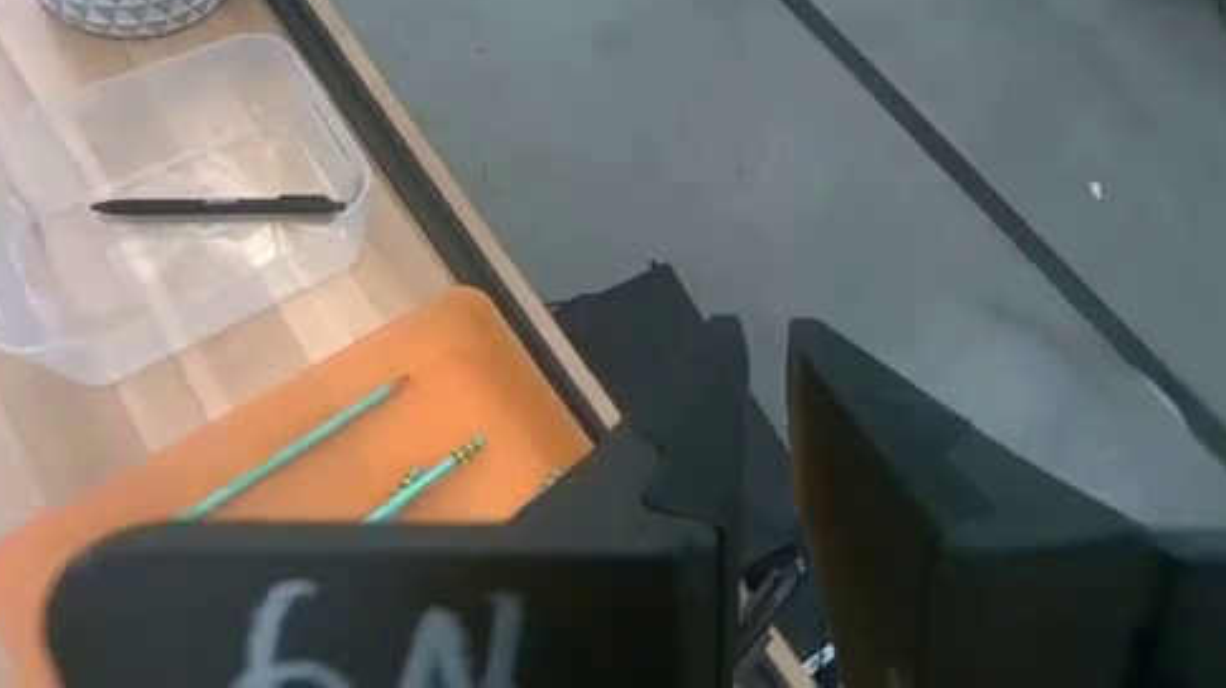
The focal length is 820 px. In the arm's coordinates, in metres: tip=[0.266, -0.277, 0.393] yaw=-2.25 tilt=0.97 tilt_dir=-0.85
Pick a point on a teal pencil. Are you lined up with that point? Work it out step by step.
Teal pencil: at (382, 393)
Where the gripper would land if it went straight down: (504, 666)
Error right in the image ≈ -0.088 m
Error up in the image ≈ 0.139 m
Image right, in the arm's axes = (cos(yaw), sin(yaw)) = (cos(-2.25), sin(-2.25)) = (-0.628, -0.778)
Image up, in the arm's axes = (-sin(yaw), cos(yaw)) = (0.778, -0.628)
Move = error right × image right + error up × image up = -0.088 × (-0.628, -0.778) + 0.139 × (0.778, -0.628) = (0.163, -0.019) m
Target = tip + move = (0.266, -0.277) + (0.163, -0.019) = (0.429, -0.296) m
Distance to move = √(0.163² + (-0.019)²) = 0.164 m
Lined up (within 0.02 m)? 0.164 ≥ 0.02, so no
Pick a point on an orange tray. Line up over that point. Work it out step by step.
Orange tray: at (473, 393)
Where the gripper would land if it went straight down: (504, 666)
Error right in the image ≈ -0.035 m
Error up in the image ≈ 0.144 m
Image right, in the arm's axes = (cos(yaw), sin(yaw)) = (cos(-2.25), sin(-2.25)) = (-0.628, -0.778)
Image up, in the arm's axes = (-sin(yaw), cos(yaw)) = (0.778, -0.628)
Move = error right × image right + error up × image up = -0.035 × (-0.628, -0.778) + 0.144 × (0.778, -0.628) = (0.134, -0.063) m
Target = tip + move = (0.266, -0.277) + (0.134, -0.063) = (0.400, -0.340) m
Distance to move = √(0.134² + (-0.063)²) = 0.148 m
Lined up to begin with (within 0.02 m)? 0.148 ≥ 0.02, so no
